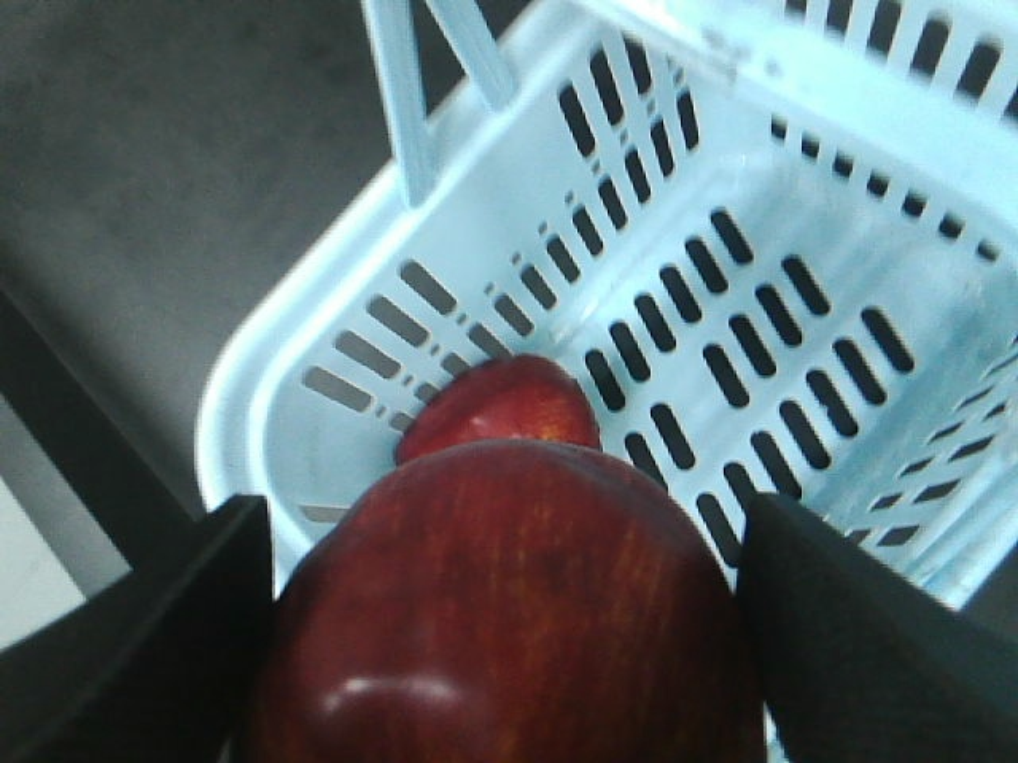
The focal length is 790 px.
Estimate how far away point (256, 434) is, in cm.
25.1
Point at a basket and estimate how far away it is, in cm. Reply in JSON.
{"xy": [743, 213], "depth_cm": 37.2}
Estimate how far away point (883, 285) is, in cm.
35.5
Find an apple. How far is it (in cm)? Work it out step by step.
Pixel: (514, 603)
Opposite edges: (280, 600), (734, 600)
Size in the image = 734 − 280 = 454 px
Physical size ≈ 5.4 cm
Depth = focal length × physical size / size in the image = 790 × 5.4 / 454 = 9.4 cm
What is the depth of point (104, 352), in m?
0.46
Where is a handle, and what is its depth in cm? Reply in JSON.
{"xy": [407, 118], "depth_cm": 22.4}
